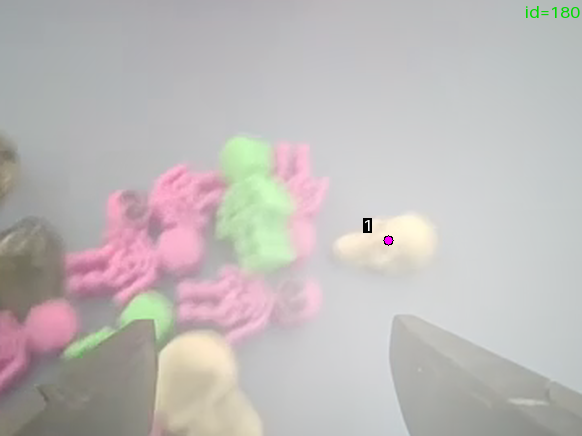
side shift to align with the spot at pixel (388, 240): 3.2 centimetres right
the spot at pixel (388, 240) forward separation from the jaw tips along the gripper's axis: 3.1 centimetres
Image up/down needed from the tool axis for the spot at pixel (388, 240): up
